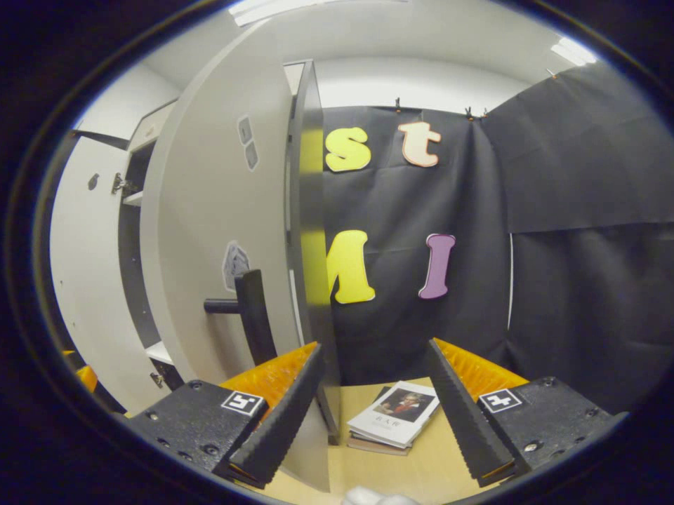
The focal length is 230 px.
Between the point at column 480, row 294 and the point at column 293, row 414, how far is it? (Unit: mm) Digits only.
943
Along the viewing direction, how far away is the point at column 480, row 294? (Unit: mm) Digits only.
781
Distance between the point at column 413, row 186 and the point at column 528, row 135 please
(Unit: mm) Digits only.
549
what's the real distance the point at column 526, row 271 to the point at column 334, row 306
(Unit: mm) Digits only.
803
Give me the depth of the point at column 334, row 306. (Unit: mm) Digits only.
878
